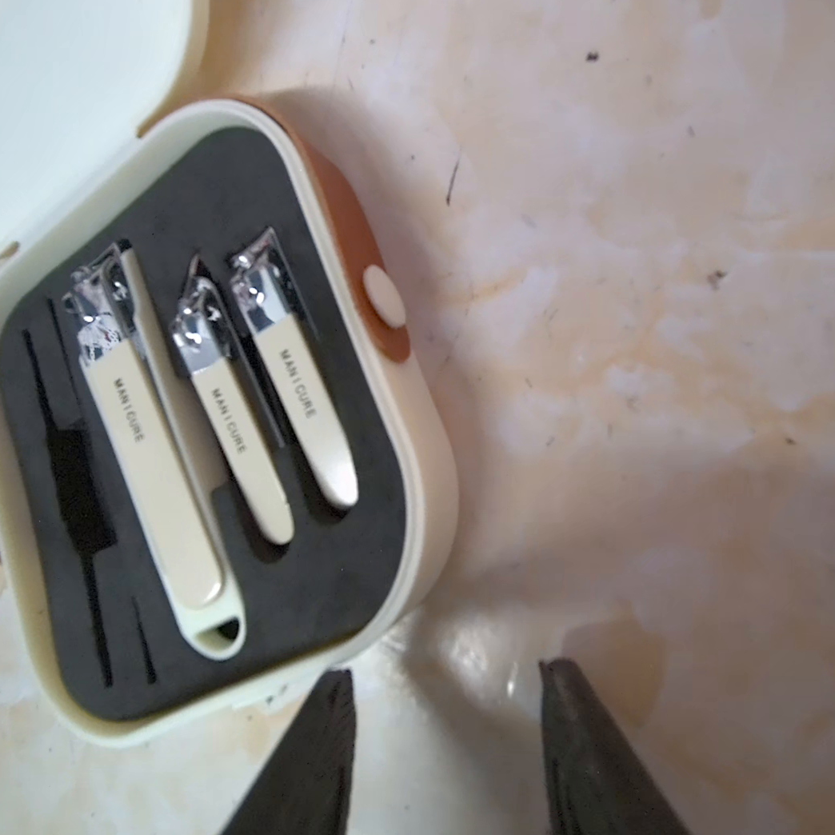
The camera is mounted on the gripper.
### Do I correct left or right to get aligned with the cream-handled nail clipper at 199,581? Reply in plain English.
From what I can see, left.

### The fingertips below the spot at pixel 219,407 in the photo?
Yes.

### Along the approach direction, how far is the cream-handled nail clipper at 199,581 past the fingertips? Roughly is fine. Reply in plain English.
Roughly 0.02 metres.

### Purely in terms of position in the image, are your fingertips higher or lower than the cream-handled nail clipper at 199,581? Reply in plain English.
In the image, the fingertips appear lower than the cream-handled nail clipper at 199,581.

